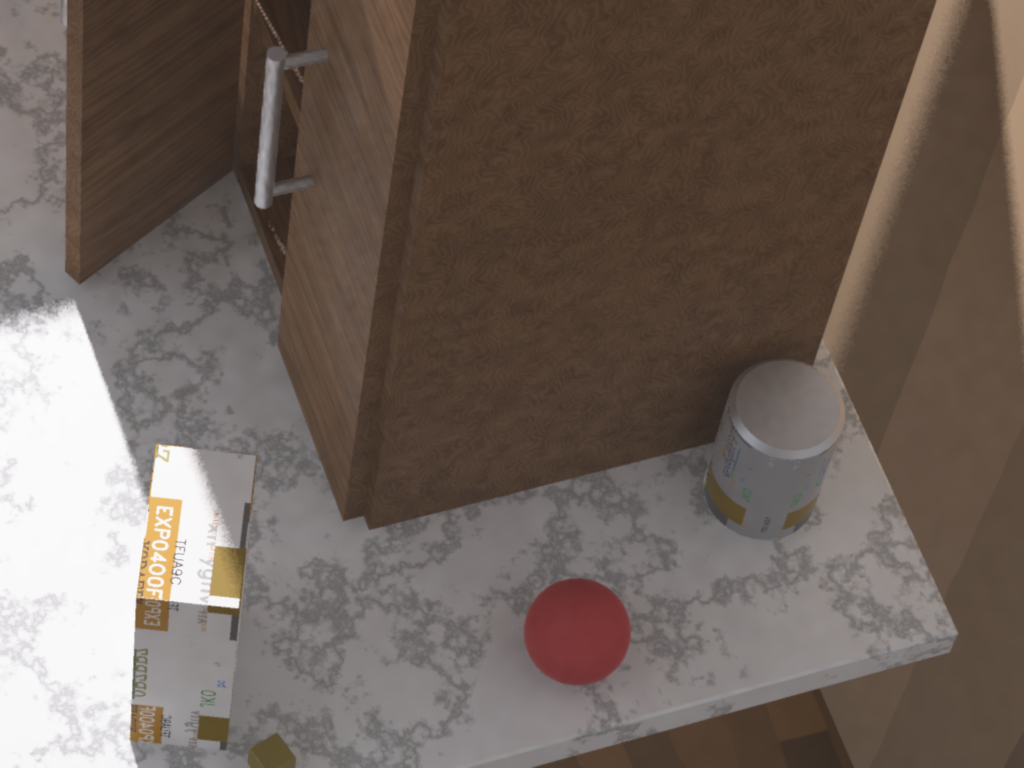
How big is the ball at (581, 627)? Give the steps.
Physical size ~ 6.6 cm
Edges: (539, 669), (615, 594)
Apparent size = sqrt((615 - 539)**2 + (669 - 594)**2) = 107 px
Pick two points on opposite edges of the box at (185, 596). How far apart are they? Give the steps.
Physical size ~ 6.0 cm
Edges: (137, 591), (242, 603)
Apparent size = sqrt((242 - 137)**2 + (603 - 591)**2) = 106 px
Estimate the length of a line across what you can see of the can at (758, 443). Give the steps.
Physical size ~ 7.3 cm
Edges: (718, 430), (828, 467)
Apparent size = sqrt((828 - 718)**2 + (467 - 430)**2) = 116 px
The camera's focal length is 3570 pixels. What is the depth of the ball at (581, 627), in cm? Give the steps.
Depth = focal length * physical size / apparent size = 3570 * 6.6 / 107 = 220.2 cm
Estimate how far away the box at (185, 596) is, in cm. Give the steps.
Depth = focal length * physical size / apparent size = 3570 * 6.0 / 106 = 202.1 cm
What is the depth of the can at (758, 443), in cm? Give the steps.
Depth = focal length * physical size / apparent size = 3570 * 7.3 / 116 = 224.7 cm
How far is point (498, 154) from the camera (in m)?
1.95
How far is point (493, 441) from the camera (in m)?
2.23
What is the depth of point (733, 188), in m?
2.07
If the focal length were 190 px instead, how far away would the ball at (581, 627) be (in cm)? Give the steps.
Depth = focal length * physical size / apparent size = 190 * 6.6 / 107 = 11.7 cm
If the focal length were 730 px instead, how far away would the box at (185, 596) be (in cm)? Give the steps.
Depth = focal length * physical size / apparent size = 730 * 6.0 / 106 = 41.3 cm
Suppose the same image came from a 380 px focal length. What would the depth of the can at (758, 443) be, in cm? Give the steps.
Depth = focal length * physical size / apparent size = 380 * 7.3 / 116 = 23.9 cm
